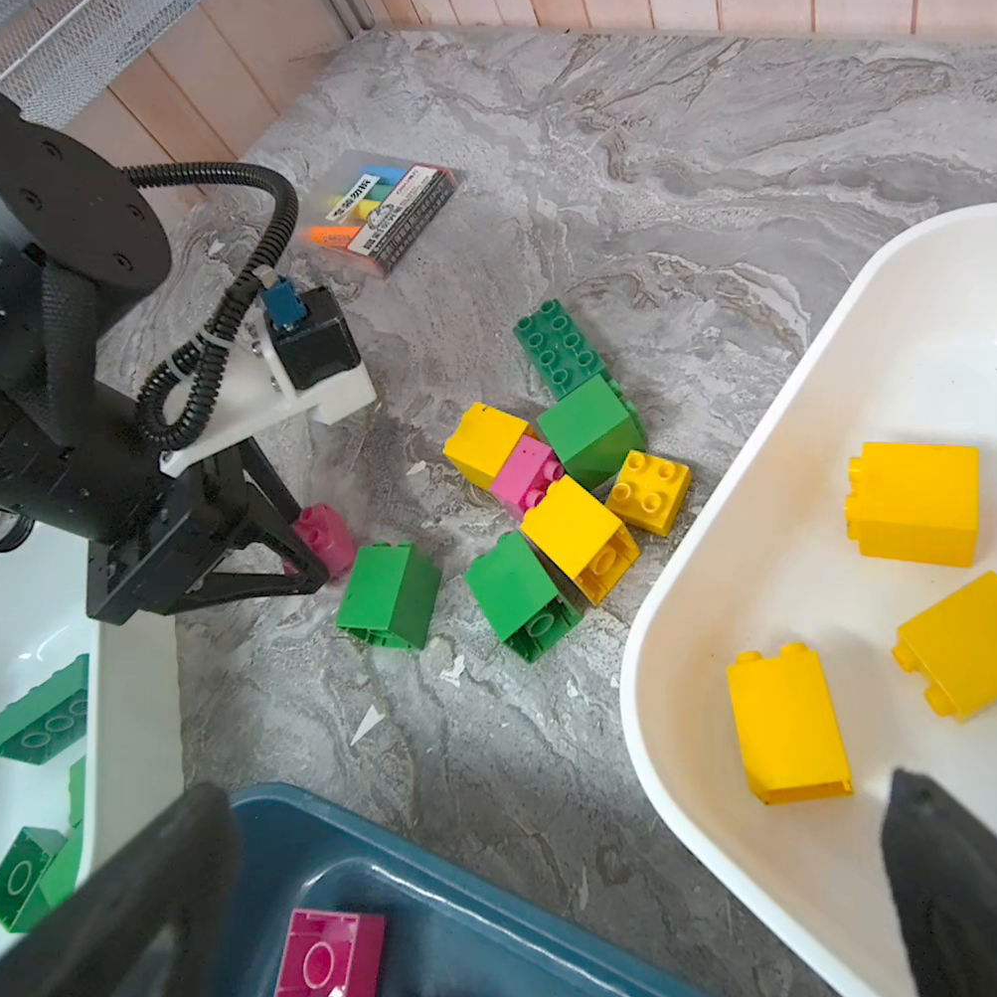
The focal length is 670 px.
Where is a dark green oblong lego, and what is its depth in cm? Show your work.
Location: (521, 599)
Edge pixels: (484, 554), (554, 644)
Apparent size = √((554 - 484)² + (644 - 554)²) = 114 px
Physical size ≈ 5.0 cm
Depth = focal length · physical size / apparent size = 670 · 5.0 / 114 = 29.4 cm
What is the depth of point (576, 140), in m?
0.496
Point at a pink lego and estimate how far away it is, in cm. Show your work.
Location: (329, 967)
Edge pixels: (283, 960), (377, 975)
Apparent size = √((377 - 283)² + (975 - 960)²) = 95 px
Physical size ≈ 3.8 cm
Depth = focal length · physical size / apparent size = 670 · 3.8 / 95 = 26.8 cm
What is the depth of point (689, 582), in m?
0.233
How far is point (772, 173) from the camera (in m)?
0.401
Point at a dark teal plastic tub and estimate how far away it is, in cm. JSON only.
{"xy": [481, 955], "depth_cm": 25.0}
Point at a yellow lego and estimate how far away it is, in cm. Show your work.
Location: (792, 752)
Edge pixels: (738, 736), (835, 715)
Apparent size = √((835 - 738)² + (736 - 715)²) = 99 px
Physical size ≈ 3.2 cm
Depth = focal length · physical size / apparent size = 670 · 3.2 / 99 = 21.7 cm
